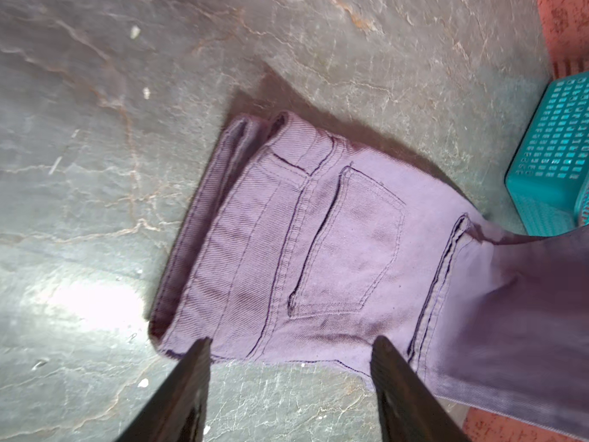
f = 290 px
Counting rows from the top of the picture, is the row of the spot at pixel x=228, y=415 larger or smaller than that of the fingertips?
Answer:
larger
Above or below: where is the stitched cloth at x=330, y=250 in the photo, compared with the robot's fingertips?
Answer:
above
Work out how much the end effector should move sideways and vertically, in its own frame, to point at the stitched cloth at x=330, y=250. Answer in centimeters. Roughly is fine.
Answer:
right: 3, then down: 7
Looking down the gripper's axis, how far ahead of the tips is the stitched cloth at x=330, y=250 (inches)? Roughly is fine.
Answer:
6
